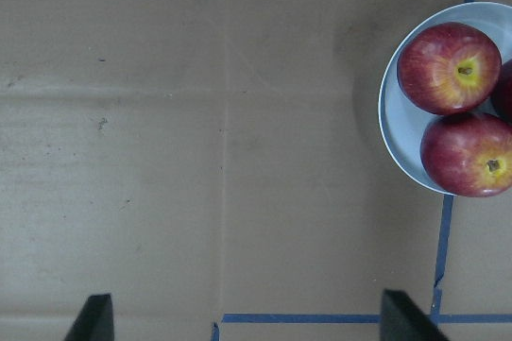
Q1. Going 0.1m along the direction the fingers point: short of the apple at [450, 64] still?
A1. Yes.

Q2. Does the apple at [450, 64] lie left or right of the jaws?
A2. Right.

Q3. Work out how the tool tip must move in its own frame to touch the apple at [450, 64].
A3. Right 0.180m; up 0.103m; forward 0.210m.

